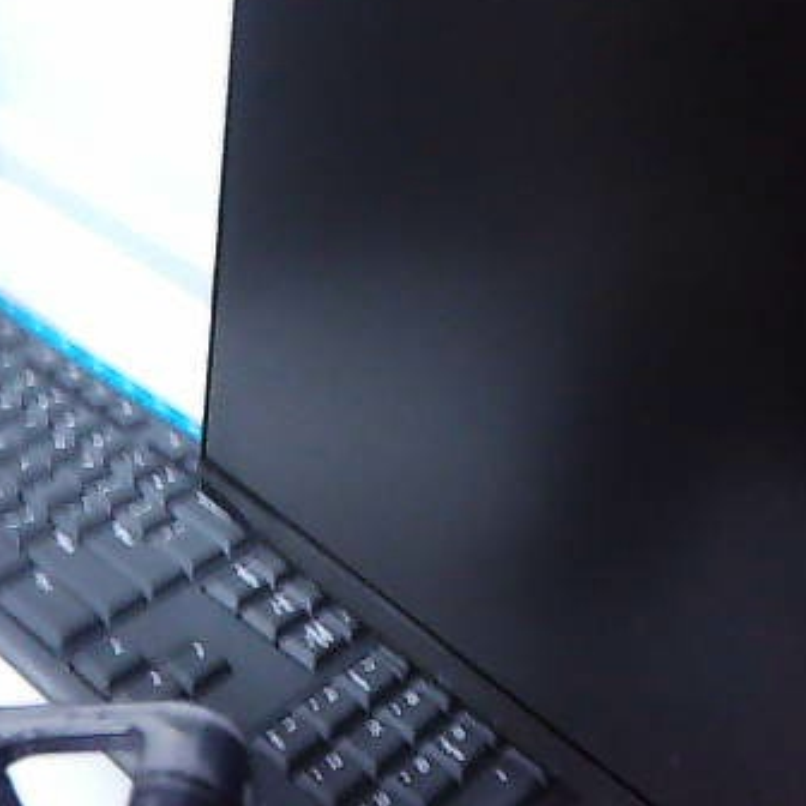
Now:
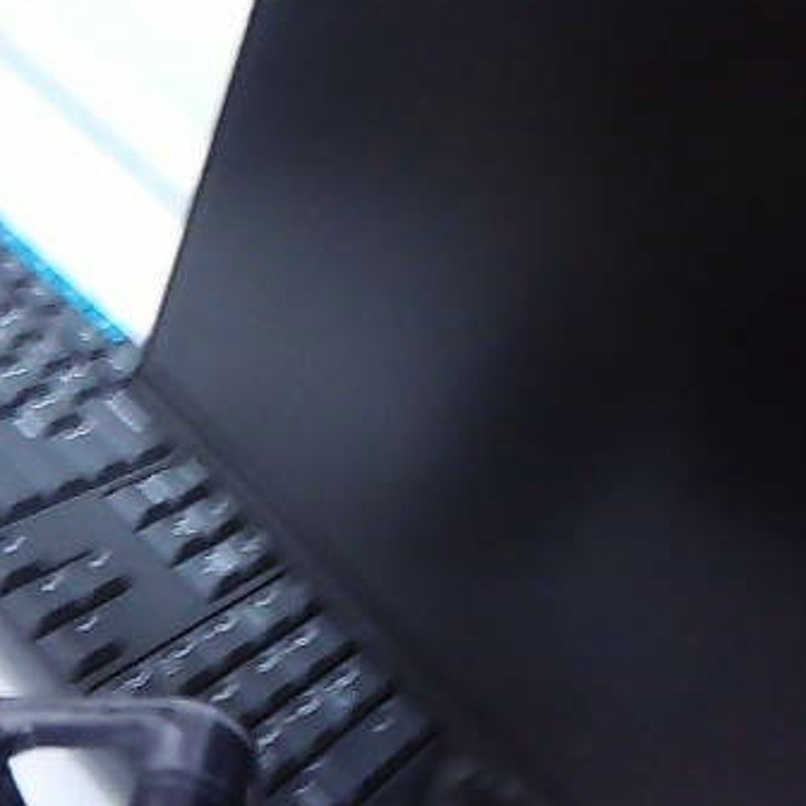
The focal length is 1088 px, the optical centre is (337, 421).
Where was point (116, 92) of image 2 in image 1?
[167, 216]
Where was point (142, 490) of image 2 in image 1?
[242, 576]
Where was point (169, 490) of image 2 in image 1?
[266, 572]
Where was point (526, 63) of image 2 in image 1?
[469, 92]
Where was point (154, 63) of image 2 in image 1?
[195, 182]
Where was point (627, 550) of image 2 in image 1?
[667, 539]
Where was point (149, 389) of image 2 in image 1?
[217, 476]
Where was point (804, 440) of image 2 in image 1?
[802, 390]
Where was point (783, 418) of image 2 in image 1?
[777, 373]
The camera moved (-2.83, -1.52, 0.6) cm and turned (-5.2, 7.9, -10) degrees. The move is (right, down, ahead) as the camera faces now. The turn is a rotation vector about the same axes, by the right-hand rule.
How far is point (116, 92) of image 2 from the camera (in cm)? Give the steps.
Same point in image 1: (167, 216)
Lens distortion: small
Corrected for the turn = (167, 216) rotated by (5.2, -7.9, 10) degrees = (53, 63)
Parallax in x = 53 - 116 = -63 px
Pixels from centre = 53 - 337 = -284 px
Depth = (focal length * move right - pixels from centre * move ahead) / parallax = (1088 * (-2.83) - (-284) * 0.6) / (-63) = (-3079.04 - (-170.4)) / (-63) = -2908.64 / (-63) = 46.2 cm
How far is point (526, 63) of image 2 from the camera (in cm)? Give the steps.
Same point in image 1: (469, 92)
Lens distortion: small
Corrected for the turn = (469, 92) rotated by (5.2, -7.9, 10) degrees = (386, 1)
Parallax in x = 386 - 526 = -140 px
Pixels from centre = 386 - 337 = 49 px
Depth = (focal length * move right - pixels from centre * move ahead) / parallax = (1088 * (-2.83) - 49 * 0.6) / (-140) = (-3079.04 - 29.4) / (-140) = -3108.44 / (-140) = 22.2 cm
